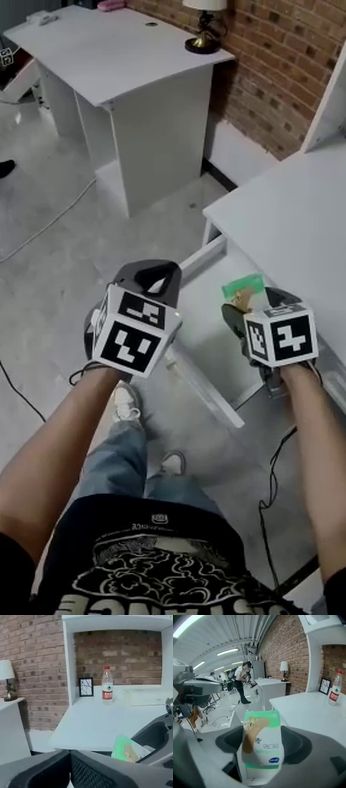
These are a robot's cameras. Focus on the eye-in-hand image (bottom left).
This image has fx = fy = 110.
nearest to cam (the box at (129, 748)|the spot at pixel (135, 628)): the box at (129, 748)
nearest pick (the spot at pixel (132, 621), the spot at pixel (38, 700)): the spot at pixel (132, 621)
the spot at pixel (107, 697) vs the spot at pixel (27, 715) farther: the spot at pixel (27, 715)
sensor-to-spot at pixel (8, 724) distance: 30.4 in
